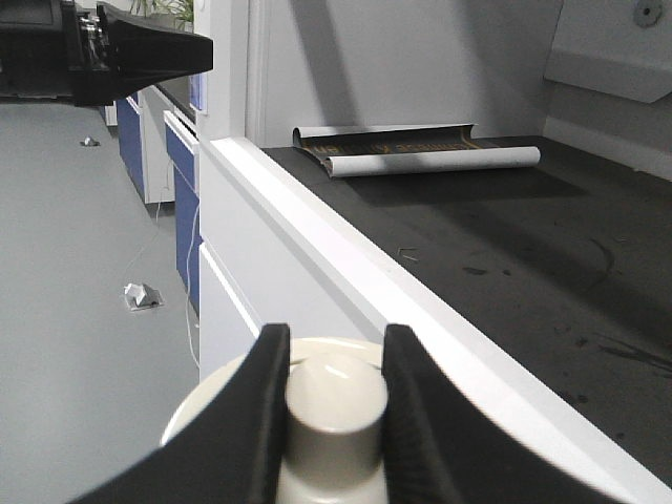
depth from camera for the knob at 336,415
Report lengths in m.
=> 0.102m.
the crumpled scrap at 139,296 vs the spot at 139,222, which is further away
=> I'd go with the spot at 139,222.
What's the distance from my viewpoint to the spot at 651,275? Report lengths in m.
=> The depth is 0.650m.
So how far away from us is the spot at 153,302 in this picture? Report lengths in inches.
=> Roughly 76.2in from the viewpoint.
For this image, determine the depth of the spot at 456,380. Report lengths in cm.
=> 36.6cm, roughly.
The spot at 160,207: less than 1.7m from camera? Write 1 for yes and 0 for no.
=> 0
